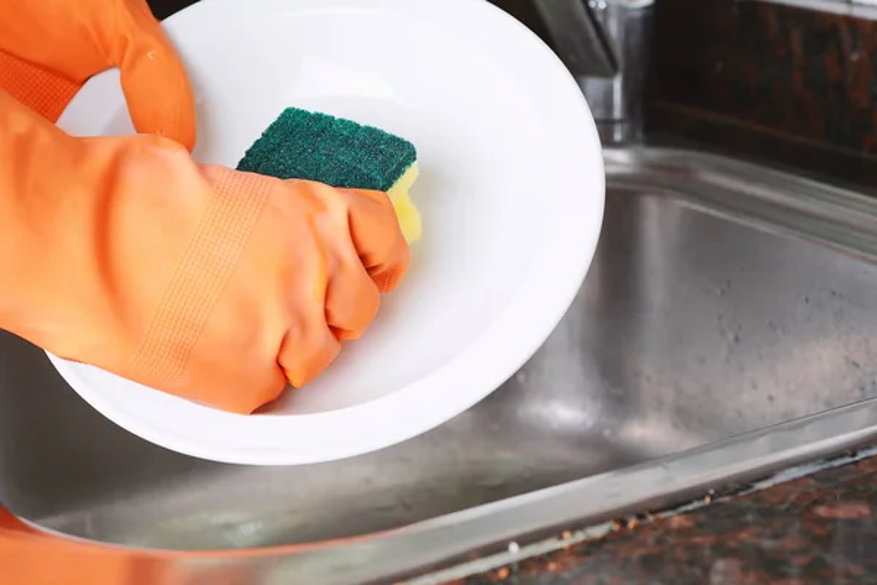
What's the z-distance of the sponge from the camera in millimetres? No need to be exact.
approx. 697mm

